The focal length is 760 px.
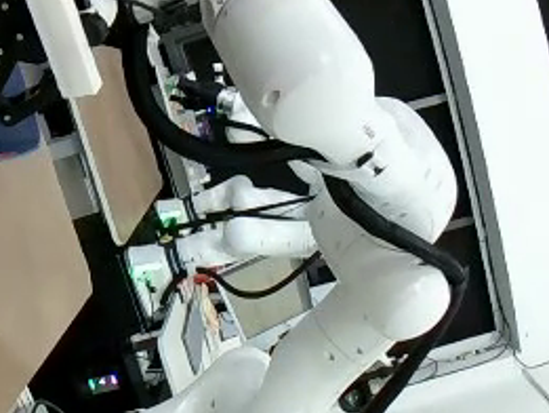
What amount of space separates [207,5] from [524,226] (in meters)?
3.35

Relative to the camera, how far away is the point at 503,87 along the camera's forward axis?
11.670ft

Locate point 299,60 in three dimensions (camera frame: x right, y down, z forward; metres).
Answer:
(0.018, -0.099, 0.511)

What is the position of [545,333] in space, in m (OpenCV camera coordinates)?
(1.385, 0.622, 3.678)

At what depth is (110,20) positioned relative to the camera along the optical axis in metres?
0.48

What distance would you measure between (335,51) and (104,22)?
0.517ft

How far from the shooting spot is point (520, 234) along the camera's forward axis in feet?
11.92

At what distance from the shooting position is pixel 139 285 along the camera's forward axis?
81.47 inches

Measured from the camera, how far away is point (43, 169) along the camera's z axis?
107.8 cm

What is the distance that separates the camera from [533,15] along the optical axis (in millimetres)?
3510

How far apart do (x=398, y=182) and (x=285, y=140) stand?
11.7 cm

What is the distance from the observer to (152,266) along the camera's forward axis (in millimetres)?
2178

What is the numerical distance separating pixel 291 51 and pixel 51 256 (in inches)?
23.66

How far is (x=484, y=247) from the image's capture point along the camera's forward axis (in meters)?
3.80

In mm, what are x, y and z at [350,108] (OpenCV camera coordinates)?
(54, -69, 536)

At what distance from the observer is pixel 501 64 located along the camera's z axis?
139.50 inches
